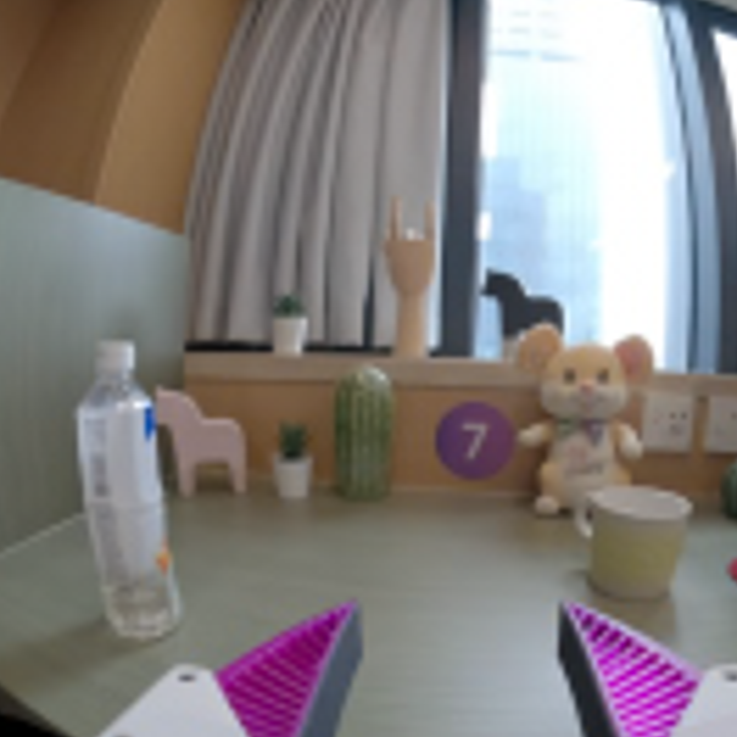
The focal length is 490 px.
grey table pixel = (443, 633)
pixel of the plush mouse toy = (577, 410)
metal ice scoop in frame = NO
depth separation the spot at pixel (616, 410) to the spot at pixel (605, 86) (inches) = 25.2
